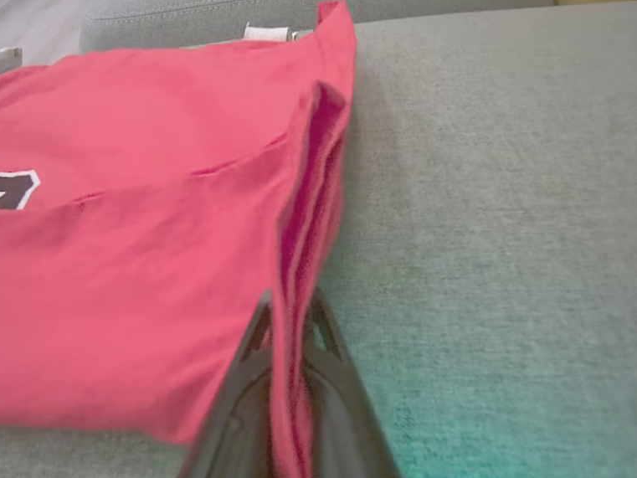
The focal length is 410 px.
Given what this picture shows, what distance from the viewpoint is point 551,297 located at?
12.2 centimetres

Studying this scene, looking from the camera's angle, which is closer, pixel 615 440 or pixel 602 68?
pixel 615 440

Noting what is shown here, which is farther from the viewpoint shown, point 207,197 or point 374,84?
point 374,84

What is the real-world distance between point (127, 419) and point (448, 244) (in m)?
0.11

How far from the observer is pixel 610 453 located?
0.10m

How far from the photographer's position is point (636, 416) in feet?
0.33

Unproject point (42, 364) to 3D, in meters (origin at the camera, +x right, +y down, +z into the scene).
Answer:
(-0.076, 0.034, 0.105)

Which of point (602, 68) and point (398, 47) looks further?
point (398, 47)

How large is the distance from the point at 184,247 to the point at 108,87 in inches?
5.66

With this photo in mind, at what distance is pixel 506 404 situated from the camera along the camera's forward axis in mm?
104

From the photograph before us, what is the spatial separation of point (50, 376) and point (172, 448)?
0.127 feet

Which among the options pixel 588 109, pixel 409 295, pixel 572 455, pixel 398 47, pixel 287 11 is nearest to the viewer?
pixel 572 455

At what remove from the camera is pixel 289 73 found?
0.20 m

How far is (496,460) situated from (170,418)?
7.9 centimetres

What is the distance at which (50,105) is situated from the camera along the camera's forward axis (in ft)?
0.70

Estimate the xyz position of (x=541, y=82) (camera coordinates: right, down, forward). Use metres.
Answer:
(0.102, -0.072, 0.201)

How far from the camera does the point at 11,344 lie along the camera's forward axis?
110 millimetres

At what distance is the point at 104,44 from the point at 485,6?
41.8cm

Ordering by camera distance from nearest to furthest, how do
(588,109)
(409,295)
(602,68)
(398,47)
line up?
1. (409,295)
2. (588,109)
3. (602,68)
4. (398,47)

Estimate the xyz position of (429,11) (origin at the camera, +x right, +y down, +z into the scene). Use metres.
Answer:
(0.115, -0.237, 0.452)

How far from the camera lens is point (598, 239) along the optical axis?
13.5 cm

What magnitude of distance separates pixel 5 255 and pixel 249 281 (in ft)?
0.30

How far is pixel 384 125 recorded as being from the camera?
18.2 cm
